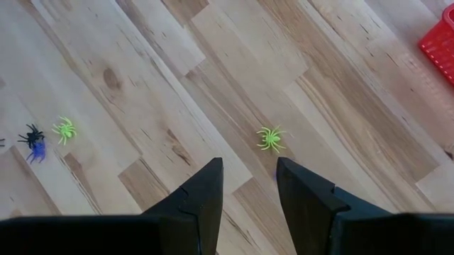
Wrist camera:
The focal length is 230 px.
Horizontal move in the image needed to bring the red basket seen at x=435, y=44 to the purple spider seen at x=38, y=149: left.
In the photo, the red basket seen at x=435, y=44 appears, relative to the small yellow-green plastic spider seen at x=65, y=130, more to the right.
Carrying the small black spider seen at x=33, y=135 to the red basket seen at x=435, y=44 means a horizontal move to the right in the frame.
